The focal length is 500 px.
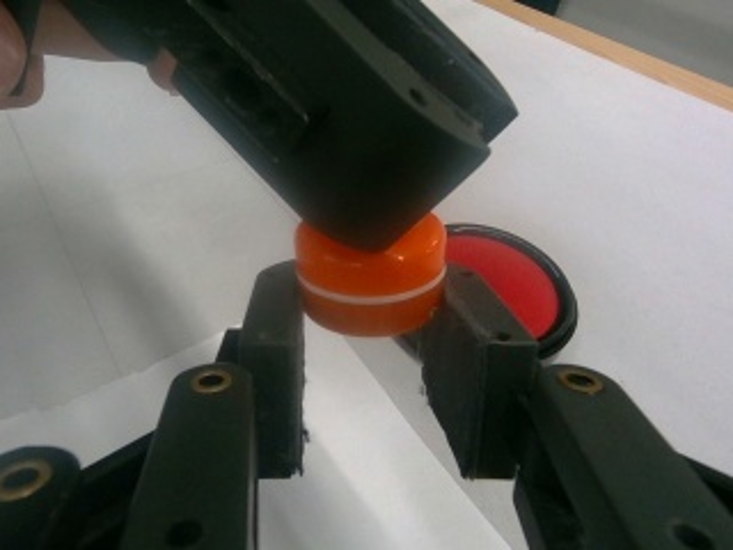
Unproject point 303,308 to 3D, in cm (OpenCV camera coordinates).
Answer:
(-1.1, 0.6, 8.4)

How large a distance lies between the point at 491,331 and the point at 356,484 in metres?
0.087

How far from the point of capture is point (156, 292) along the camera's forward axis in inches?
7.23

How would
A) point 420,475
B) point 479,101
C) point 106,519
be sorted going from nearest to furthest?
point 106,519 → point 479,101 → point 420,475

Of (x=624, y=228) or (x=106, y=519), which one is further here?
(x=624, y=228)

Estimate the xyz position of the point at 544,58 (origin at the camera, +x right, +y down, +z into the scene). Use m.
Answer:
(0.128, -0.158, 0.375)

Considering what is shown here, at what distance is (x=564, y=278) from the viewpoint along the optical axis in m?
0.194

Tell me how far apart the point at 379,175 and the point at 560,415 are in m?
0.041

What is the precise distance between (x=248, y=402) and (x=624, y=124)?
0.320 meters

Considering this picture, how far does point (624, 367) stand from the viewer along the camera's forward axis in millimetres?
184

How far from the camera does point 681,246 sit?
237 mm

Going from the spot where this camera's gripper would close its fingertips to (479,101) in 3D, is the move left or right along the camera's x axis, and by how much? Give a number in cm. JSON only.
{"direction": "right", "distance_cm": 2.0}

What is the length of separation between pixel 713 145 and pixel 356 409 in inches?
10.80

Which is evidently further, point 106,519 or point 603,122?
point 603,122

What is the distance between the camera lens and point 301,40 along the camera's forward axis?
2.69 inches

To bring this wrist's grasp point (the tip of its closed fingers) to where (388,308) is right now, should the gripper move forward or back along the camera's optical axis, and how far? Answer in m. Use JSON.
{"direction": "back", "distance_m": 0.035}

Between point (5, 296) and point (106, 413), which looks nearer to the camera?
point (106, 413)

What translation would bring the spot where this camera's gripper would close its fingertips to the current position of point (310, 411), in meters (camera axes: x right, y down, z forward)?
(-0.016, 0.037, 0.045)

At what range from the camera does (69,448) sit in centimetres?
13.9

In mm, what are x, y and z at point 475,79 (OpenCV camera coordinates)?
(18, -32, 83)

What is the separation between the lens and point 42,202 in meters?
0.211

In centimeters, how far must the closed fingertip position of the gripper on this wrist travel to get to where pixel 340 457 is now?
6.0

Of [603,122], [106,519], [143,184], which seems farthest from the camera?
[603,122]

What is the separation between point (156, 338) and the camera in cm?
17.0

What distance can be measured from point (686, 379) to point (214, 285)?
174mm

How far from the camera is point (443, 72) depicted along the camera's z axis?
3.33 inches

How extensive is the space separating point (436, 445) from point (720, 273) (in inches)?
6.15
